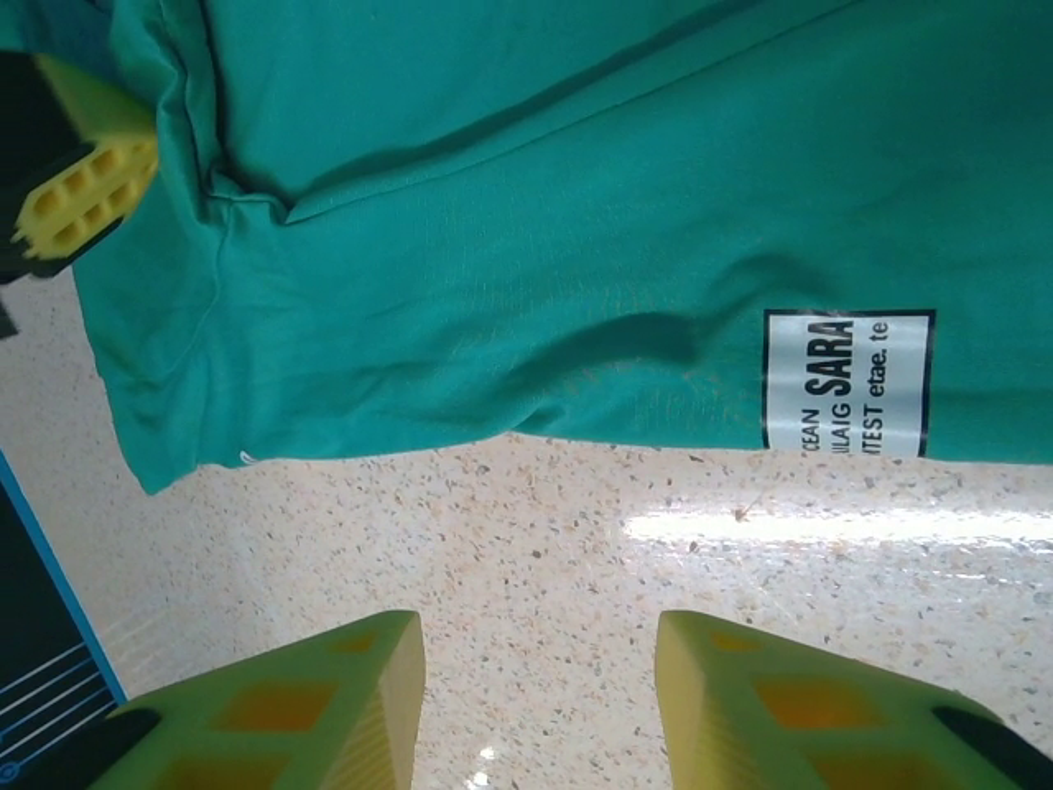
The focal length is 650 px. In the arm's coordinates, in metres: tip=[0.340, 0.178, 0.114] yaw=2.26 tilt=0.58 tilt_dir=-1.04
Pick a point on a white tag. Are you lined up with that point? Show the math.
White tag: at (846, 374)
Where the gripper would land: (732, 424)
Offset right in the picture ≈ 0.024 m
Offset up in the picture ≈ 0.017 m
Picture right, in the arm's axes = (cos(yaw), sin(yaw)) = (cos(2.26), sin(2.26)) = (-0.636, 0.772)
Picture up, in the arm's axes = (-sin(yaw), cos(yaw)) = (-0.772, -0.636)
Move = offset right · picture right + offset up · picture up = 0.024 · (-0.636, 0.772) + 0.017 · (-0.772, -0.636) = (-0.028, 0.008) m
New position = tip + move = (0.340, 0.178) + (-0.028, 0.008) = (0.312, 0.186) m
Length of the move = √((-0.028)² + 0.008²) = 0.029 m
Lined up (within 0.02 m)? 0.029 ≥ 0.02, so no
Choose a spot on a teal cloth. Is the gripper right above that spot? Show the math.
Teal cloth: at (433, 223)
Where the gripper would land: (732, 424)
Offset right in the picture ≈ -0.100 m
Offset up in the picture ≈ 0.046 m
Picture right, in the arm's axes = (cos(yaw), sin(yaw)) = (cos(2.26), sin(2.26)) = (-0.636, 0.772)
Picture up, in the arm's axes = (-sin(yaw), cos(yaw)) = (-0.772, -0.636)
Move = offset right · picture right + offset up · picture up = -0.100 · (-0.636, 0.772) + 0.046 · (-0.772, -0.636) = (0.028, -0.106) m
New position = tip + move = (0.340, 0.178) + (0.028, -0.106) = (0.368, 0.072) m
Length of the move = √(0.028² + (-0.106)²) = 0.110 m
Lined up (within 0.02 m)? 0.110 ≥ 0.02, so no
